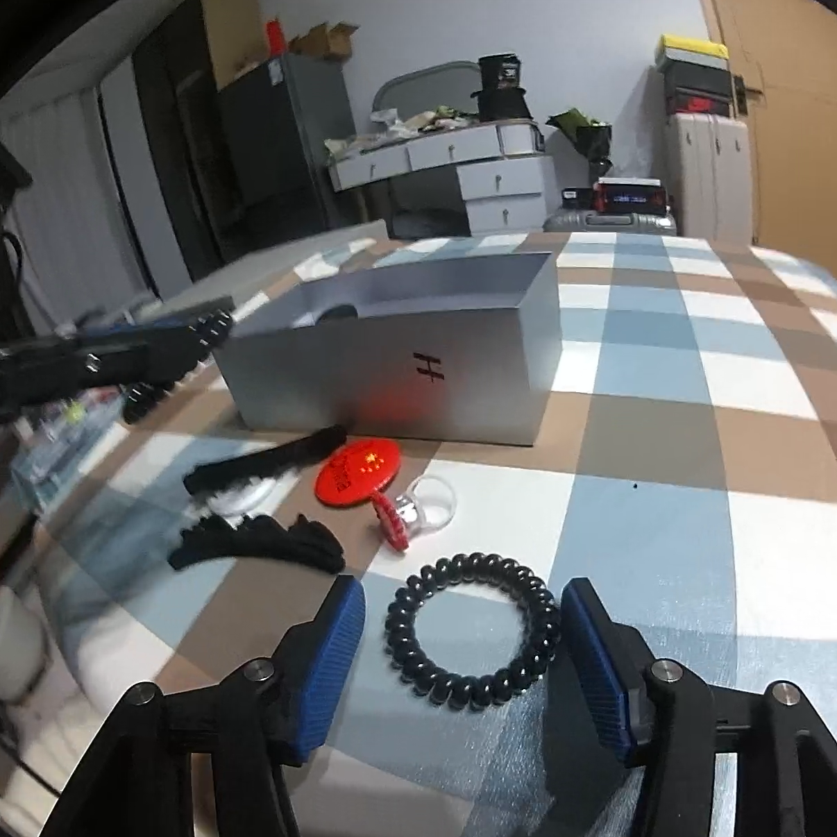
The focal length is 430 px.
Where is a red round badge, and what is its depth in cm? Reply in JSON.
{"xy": [359, 470], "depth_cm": 18.6}
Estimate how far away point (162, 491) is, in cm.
21.8
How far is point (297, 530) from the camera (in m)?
0.16
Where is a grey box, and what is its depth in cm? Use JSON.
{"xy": [452, 350], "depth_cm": 16.8}
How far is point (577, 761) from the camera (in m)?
0.09
